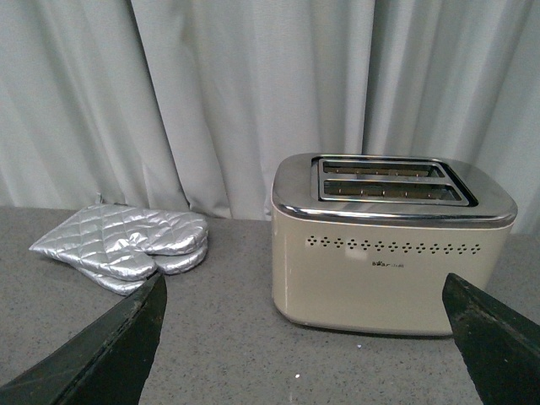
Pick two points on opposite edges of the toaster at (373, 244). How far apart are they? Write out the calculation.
True span ≈ 23.1 cm
Edges: (272, 240), (501, 250)
Span in the image = √((501 − 272)² + (250 − 240)²) = 229 px
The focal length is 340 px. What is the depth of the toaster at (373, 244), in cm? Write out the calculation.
Depth = focal length × true span / span in the image = 340 × 23.1 / 229 = 34.3 cm
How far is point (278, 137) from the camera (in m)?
0.539
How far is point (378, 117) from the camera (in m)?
0.536
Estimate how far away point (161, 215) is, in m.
0.577
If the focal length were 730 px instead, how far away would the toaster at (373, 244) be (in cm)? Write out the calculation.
Depth = focal length × true span / span in the image = 730 × 23.1 / 229 = 73.6 cm
